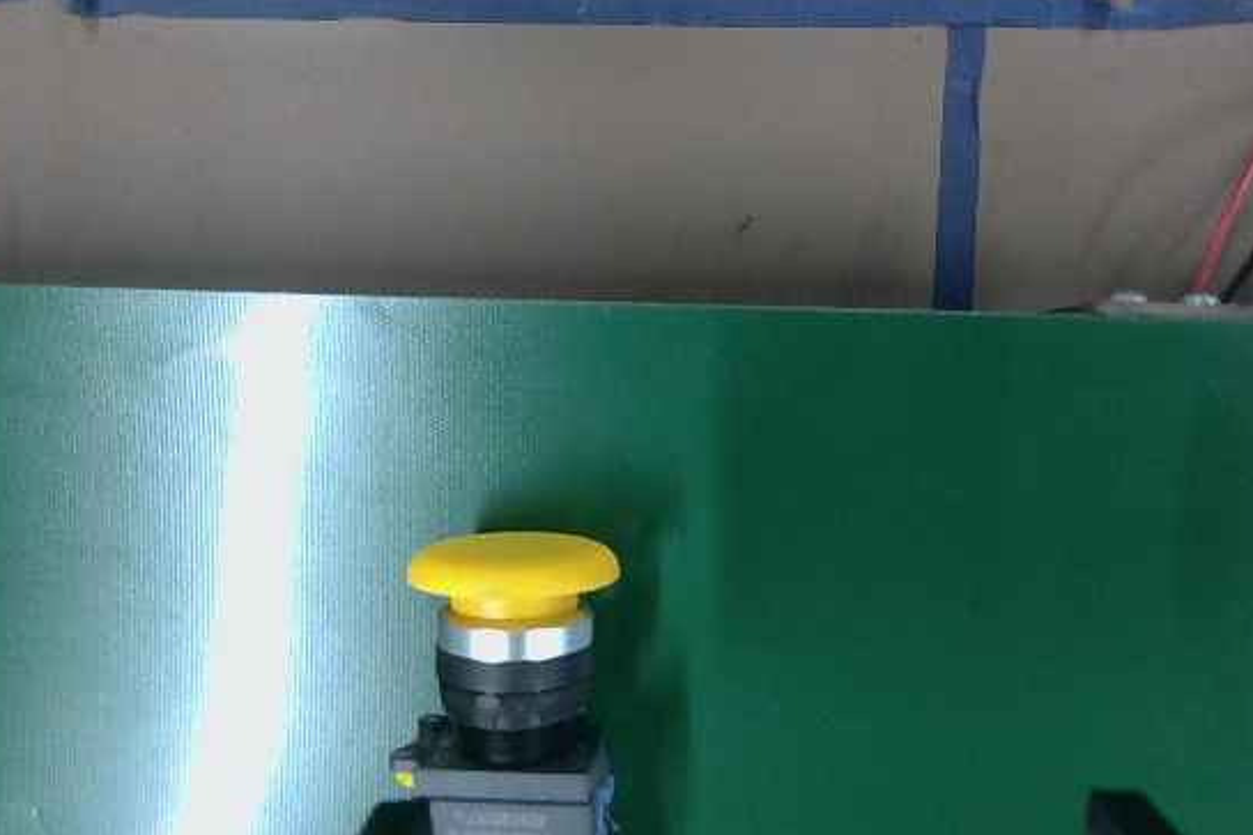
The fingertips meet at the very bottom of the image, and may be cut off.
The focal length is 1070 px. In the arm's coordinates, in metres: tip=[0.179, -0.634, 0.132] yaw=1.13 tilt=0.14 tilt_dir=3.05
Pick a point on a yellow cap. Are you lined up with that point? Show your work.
Yellow cap: at (509, 578)
Going straight down, the gripper lands at: (747, 723)
Offset right in the image ≈ -0.043 m
Offset up in the image ≈ 0.034 m
Image right, in the arm's axes = (cos(yaw), sin(yaw)) = (cos(1.13), sin(1.13)) = (0.427, 0.904)
Image up, in the arm's axes = (-sin(yaw), cos(yaw)) = (-0.904, 0.427)
Move = offset right × image right + offset up × image up = -0.043 × (0.427, 0.904) + 0.034 × (-0.904, 0.427) = (-0.049, -0.024) m
Goal = tip + move = (0.179, -0.634) + (-0.049, -0.024) = (0.130, -0.658) m
Distance to move = √((-0.049)² + (-0.024)²) = 0.055 m
Lined up (within 0.02 m)? 0.055 ≥ 0.02, so no
